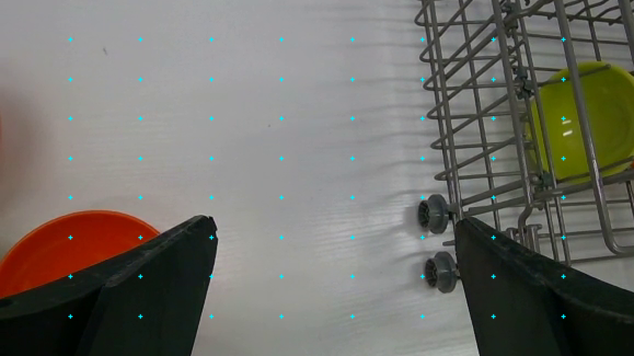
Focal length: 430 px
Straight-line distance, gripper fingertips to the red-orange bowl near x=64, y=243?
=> Approximately 238 millimeters.
